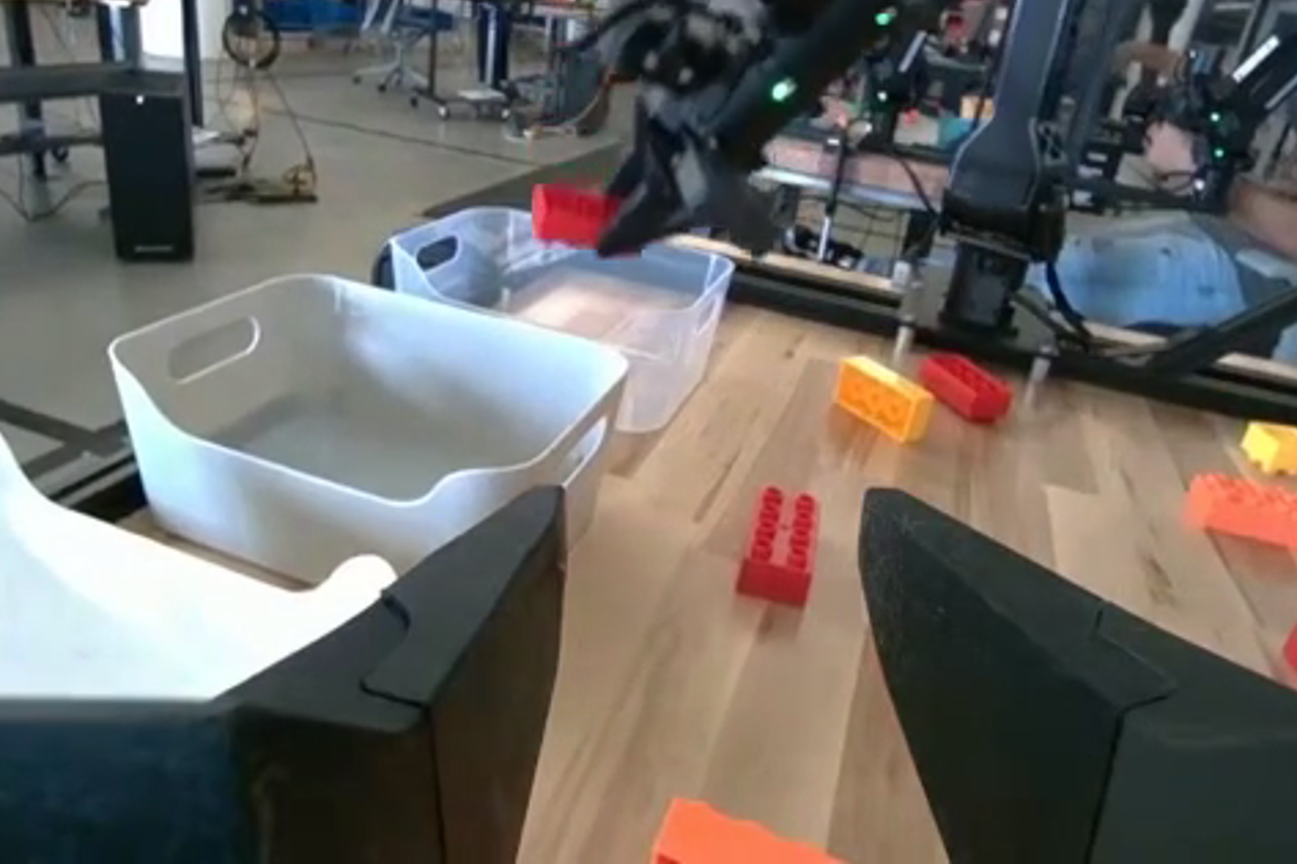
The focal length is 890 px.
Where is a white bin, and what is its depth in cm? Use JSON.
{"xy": [352, 412], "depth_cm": 48.2}
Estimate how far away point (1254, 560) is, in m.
0.482
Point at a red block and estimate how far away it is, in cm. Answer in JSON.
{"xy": [785, 530], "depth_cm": 41.6}
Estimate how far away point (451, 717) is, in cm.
6.0
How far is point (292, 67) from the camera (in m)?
4.750
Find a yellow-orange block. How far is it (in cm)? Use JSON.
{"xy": [881, 399], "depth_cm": 57.6}
